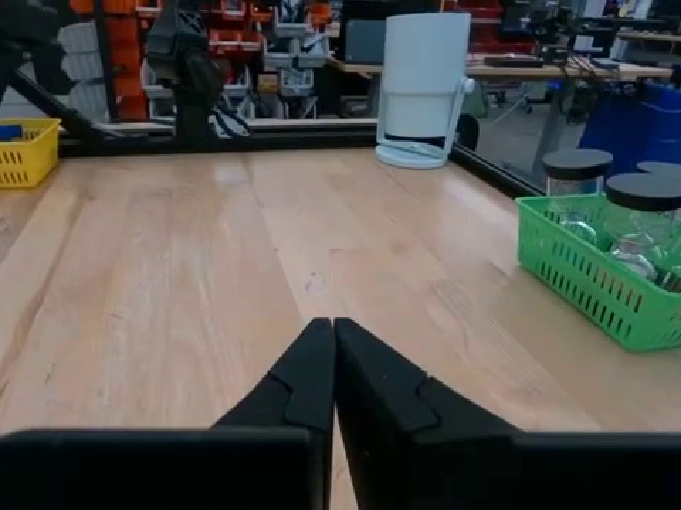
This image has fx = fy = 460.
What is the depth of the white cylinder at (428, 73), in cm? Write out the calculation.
Actual span ≈ 9.6 cm
Endpoints: (384, 70), (460, 76)
Apparent span = √((460 − 384)² + (76 − 70)²) = 76 px
Depth = focal length × actual span / apparent span = 460 × 9.6 / 76 = 58.1 cm
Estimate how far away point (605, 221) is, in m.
0.323
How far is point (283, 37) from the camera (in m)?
2.033
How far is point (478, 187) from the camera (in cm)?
57.2
